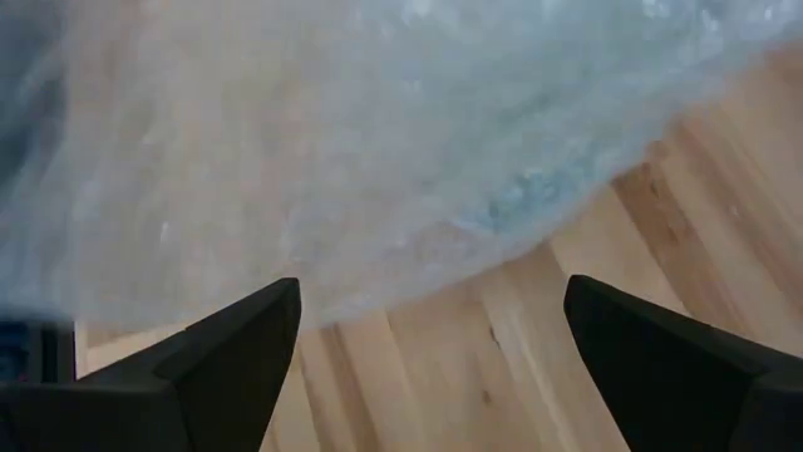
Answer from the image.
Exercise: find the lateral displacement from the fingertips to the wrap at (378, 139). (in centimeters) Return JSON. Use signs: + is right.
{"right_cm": -2.4}
